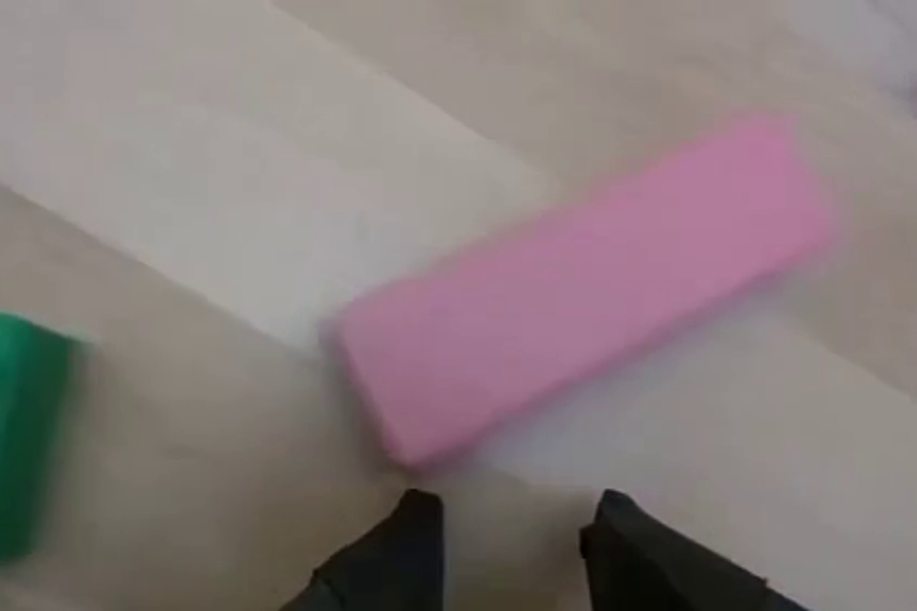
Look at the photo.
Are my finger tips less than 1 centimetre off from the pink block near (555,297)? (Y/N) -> N
